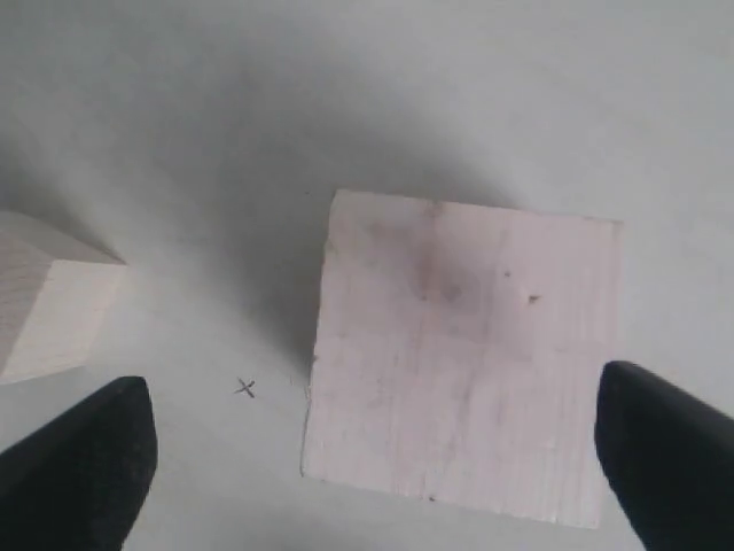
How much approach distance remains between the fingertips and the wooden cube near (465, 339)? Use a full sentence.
Counting only the direction the gripper points, the wooden cube near (465, 339) is ahead of the jaw tips by 2.7 centimetres.
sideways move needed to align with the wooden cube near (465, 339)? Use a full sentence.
The lateral offset of the wooden cube near (465, 339) from the gripper fingertips is 2.4 centimetres right.
